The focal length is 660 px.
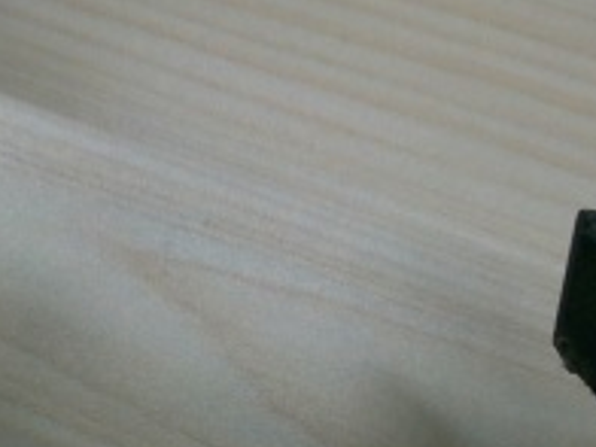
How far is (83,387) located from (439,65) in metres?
0.106

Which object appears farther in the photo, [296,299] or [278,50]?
[278,50]

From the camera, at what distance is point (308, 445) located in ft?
0.370

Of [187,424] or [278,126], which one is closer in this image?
[187,424]

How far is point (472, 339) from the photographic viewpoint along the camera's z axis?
12.9 centimetres

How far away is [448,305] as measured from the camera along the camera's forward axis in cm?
13.1

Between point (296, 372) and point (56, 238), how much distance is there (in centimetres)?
4.9

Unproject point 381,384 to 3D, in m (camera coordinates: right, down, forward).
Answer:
(0.014, 0.028, 0.121)

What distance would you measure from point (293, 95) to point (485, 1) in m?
0.061

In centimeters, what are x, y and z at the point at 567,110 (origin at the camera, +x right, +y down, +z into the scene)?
(6.0, -2.6, 16.0)

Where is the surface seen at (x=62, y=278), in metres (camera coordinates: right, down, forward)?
(-0.042, 0.010, 0.114)

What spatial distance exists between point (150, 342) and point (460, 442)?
0.055 metres

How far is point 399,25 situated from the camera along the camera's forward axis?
0.528 ft

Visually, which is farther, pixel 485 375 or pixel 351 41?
pixel 351 41

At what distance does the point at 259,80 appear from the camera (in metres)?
0.144

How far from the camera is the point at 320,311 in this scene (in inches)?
4.87

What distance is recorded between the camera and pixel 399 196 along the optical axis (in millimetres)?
139

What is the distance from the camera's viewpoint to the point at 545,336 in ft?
0.437

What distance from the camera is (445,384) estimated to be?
124mm

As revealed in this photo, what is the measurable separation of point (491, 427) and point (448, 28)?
92 millimetres
